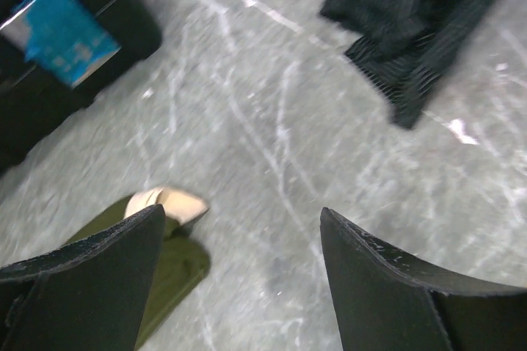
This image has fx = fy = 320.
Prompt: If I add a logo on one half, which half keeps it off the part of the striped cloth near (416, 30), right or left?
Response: Left

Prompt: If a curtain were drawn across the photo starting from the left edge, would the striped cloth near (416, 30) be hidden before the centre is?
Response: No

